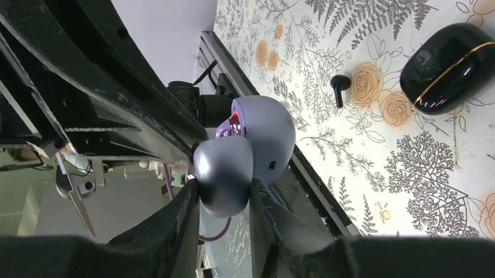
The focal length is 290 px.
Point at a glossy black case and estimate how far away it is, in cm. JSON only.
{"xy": [457, 60], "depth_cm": 16.4}
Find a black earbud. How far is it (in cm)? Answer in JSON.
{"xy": [341, 82], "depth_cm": 26.8}
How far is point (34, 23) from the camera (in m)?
0.132
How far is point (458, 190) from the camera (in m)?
0.188
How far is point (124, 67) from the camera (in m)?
0.162
